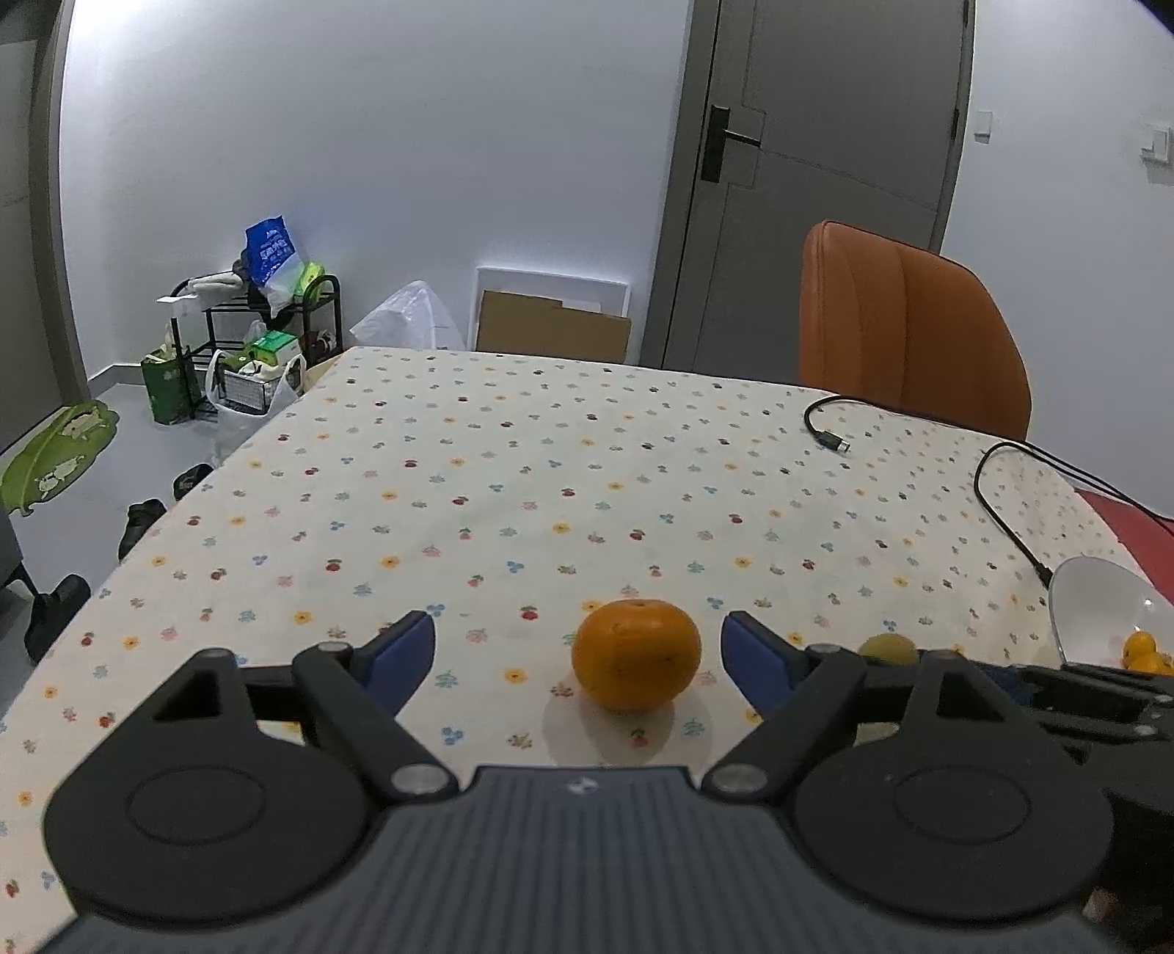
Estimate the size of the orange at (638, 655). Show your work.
Real size ≈ 4.3 cm
Edges: (571, 655), (700, 655)
Size in pixels = 700 - 571 = 129 px
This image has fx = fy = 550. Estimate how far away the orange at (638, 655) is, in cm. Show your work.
Depth = focal length × real size / size in pixels = 550 × 4.3 / 129 = 18.3 cm
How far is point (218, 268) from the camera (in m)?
1.551
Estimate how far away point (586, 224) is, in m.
1.460
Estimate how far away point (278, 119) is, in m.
1.264
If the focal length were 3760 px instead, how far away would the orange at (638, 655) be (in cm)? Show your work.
Depth = focal length × real size / size in pixels = 3760 × 4.3 / 129 = 125.3 cm
